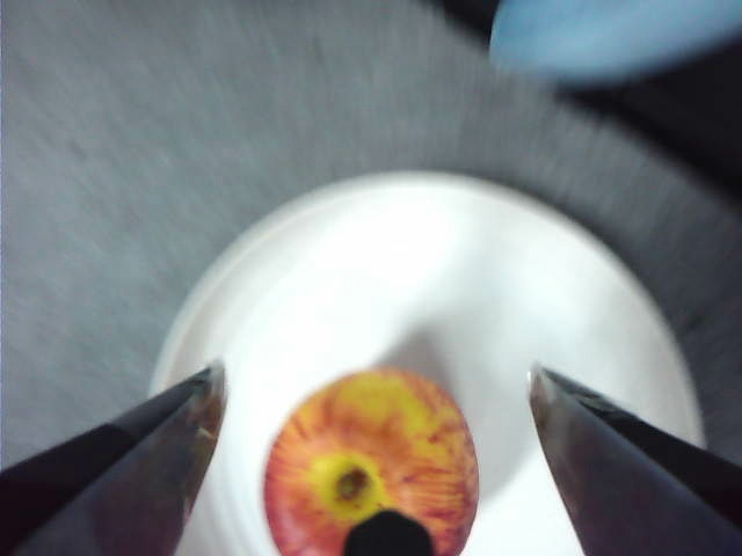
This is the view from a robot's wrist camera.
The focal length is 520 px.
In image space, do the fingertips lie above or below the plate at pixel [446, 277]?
Below

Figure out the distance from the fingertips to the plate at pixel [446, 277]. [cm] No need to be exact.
~9 centimetres

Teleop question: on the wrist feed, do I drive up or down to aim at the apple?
Down

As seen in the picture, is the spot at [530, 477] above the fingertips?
No

